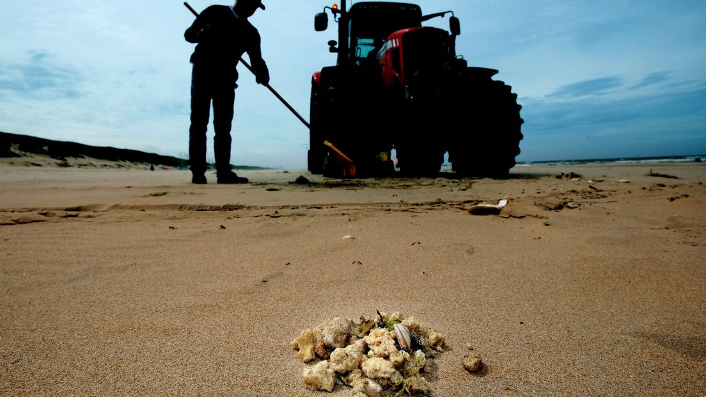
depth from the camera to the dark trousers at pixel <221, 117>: 4.80 metres.
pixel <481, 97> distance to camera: 4.86 metres.
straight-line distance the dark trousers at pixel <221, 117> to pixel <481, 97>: 2.79 metres.
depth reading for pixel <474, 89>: 4.84 metres.
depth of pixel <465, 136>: 5.09 metres.
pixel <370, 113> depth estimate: 5.19 metres.
